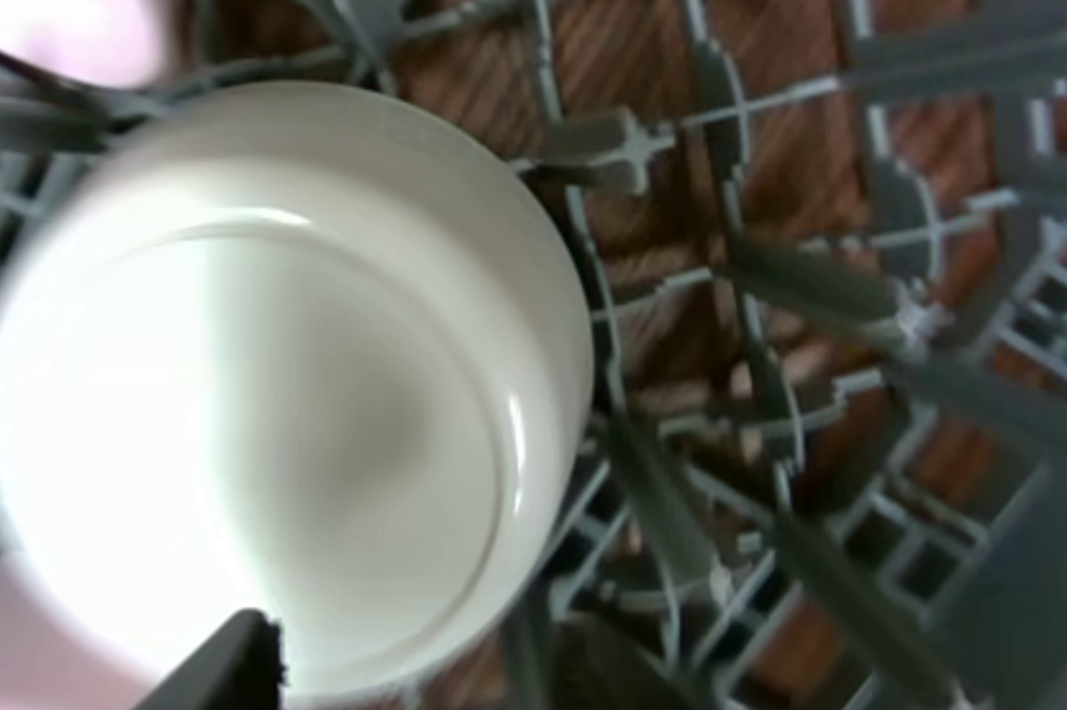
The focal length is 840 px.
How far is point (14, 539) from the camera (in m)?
0.143
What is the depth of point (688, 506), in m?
0.161
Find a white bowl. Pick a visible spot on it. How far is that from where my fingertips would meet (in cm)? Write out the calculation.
Where the fingertips would meet: pixel (411, 659), depth: about 9.5 cm
White bowl: pixel (280, 367), depth: about 12.8 cm
Forward = object depth - fingertip depth = 12.8 - 9.5 = 3.3 cm
Right of the fingertips: about -2.0 cm
Down from the fingertips: about -3.3 cm
Straight-line distance = sqrt(forward^2 + right^2 + down^2) = sqrt(3.3^2 + (-2.0)^2 + (-3.3)^2) = 5.1 cm
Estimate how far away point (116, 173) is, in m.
0.130
